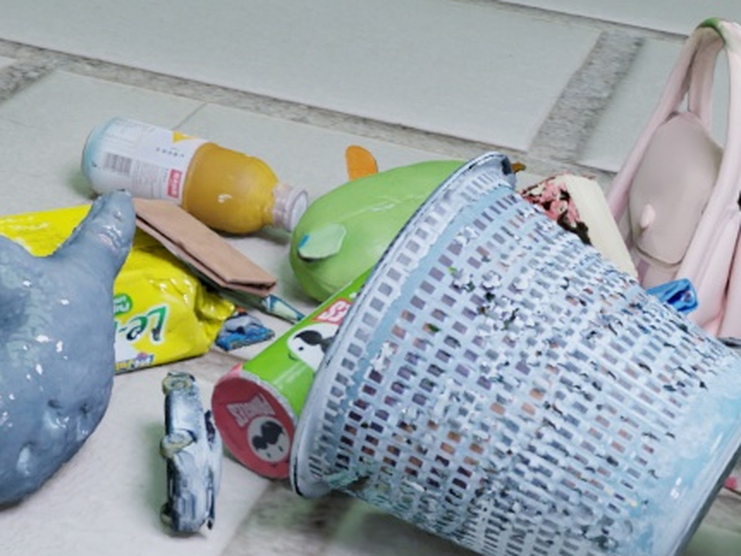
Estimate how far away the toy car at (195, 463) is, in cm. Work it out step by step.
Edge pixels: (191, 373), (191, 535)
Real span parallel to the image plane ≈ 9.5 cm
Span in pixels = 535 - 373 = 162 px
Focal length ≈ 1580 px
Depth = focal length * real span / span in pixels = 1580 * 9.5 / 162 = 92.7 cm
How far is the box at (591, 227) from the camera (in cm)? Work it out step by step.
Edge pixels: (521, 187), (636, 275)
Real span parallel to the image plane ≈ 9.6 cm
Span in pixels = sqrt((636 - 521)^2 + (275 - 187)^2) = 145 px
Depth = focal length * real span / span in pixels = 1580 * 9.6 / 145 = 104.6 cm
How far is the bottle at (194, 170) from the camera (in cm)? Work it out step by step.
Edge pixels: (84, 145), (304, 212)
Real span parallel to the image plane ≈ 18.6 cm
Span in pixels = sqrt((304 - 84)^2 + (212 - 145)^2) = 230 px
Depth = focal length * real span / span in pixels = 1580 * 18.6 / 230 = 127.8 cm
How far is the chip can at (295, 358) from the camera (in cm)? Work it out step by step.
Edge pixels: (373, 270), (282, 481)
Real span parallel to the image plane ≈ 14.7 cm
Span in pixels = sqrt((373 - 282)^2 + (481 - 270)^2) = 230 px
Depth = focal length * real span / span in pixels = 1580 * 14.7 / 230 = 101.0 cm
